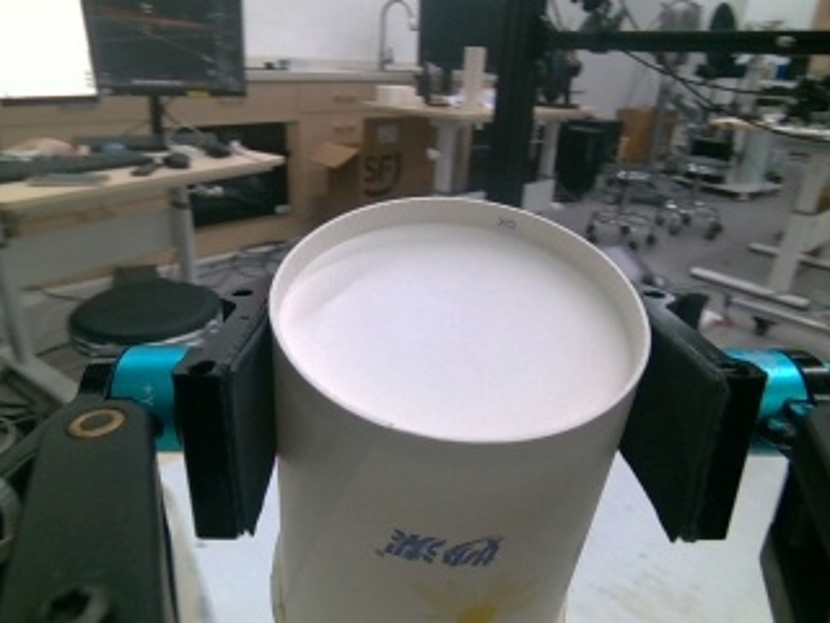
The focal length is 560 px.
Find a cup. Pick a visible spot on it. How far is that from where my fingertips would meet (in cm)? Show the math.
Where the fingertips would meet: pixel (443, 341), depth ≈ 11.2 cm
Cup: pixel (452, 416), depth ≈ 7.2 cm
Forward = object depth - fingertip depth = 7.2 - 11.2 = -4.0 cm
Right of the fingertips ≈ -0.3 cm
Down from the fingertips ≈ 0.7 cm
Total distance = √(forward² + right² + down²) = √((-4.0)² + (-0.3)² + 0.7²) = 4.1 cm
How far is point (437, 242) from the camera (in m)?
0.10
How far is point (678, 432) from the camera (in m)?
0.08
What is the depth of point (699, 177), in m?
3.84
